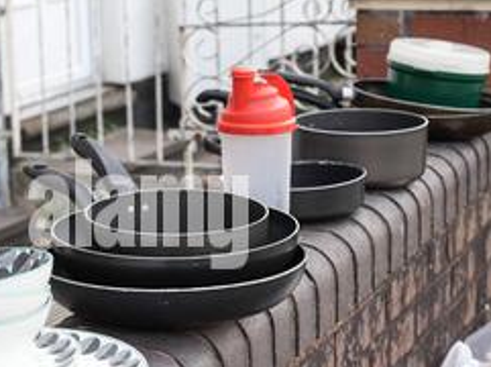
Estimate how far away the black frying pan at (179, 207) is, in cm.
218.2
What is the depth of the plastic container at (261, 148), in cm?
230.9
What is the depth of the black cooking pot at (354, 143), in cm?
267.8
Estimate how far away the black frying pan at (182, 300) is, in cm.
190.5
